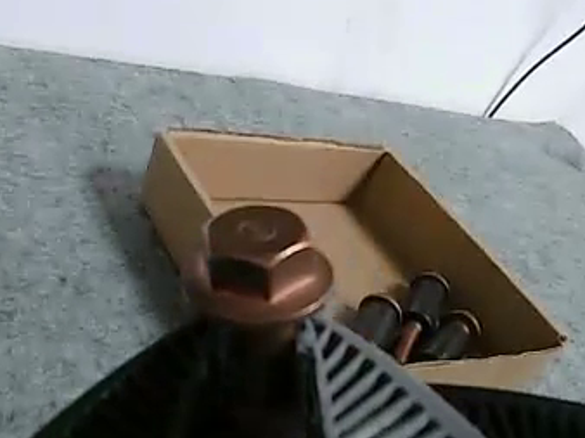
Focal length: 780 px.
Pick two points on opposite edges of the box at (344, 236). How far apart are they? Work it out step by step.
True size ~ 21.0 cm
Edges: (155, 148), (563, 338)
Apparent size = sqrt((563 - 155)**2 + (338 - 148)**2) = 450 px
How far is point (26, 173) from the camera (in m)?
0.371
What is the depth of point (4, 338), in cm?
28.2
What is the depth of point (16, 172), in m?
0.368
